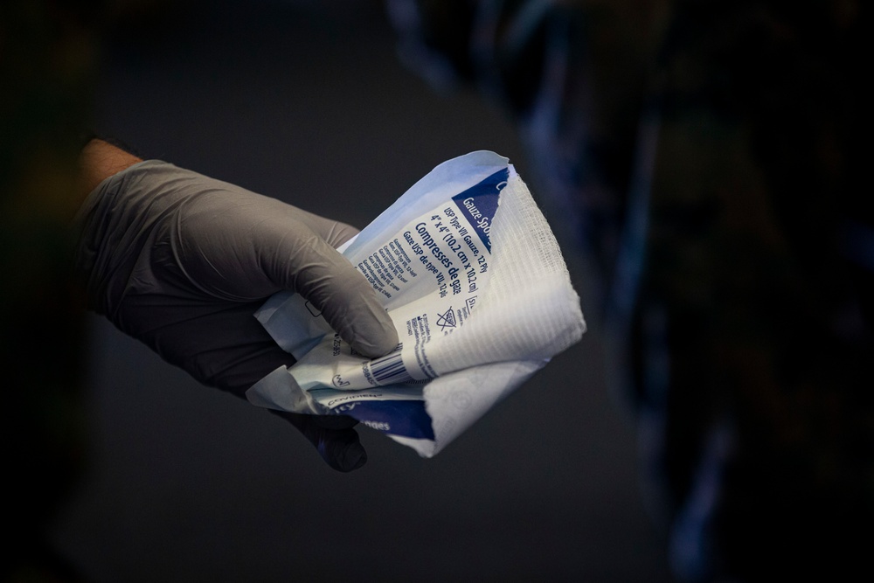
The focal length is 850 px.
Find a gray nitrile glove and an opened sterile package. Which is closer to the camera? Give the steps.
Gray nitrile glove: at (221, 278), depth: about 35.7 cm
Opened sterile package: at (438, 311), depth: about 31.9 cm
Compare the depths: 31.9 < 35.7
Answer: opened sterile package
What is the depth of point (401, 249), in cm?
33.3
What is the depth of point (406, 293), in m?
0.336
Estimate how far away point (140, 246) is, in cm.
37.6
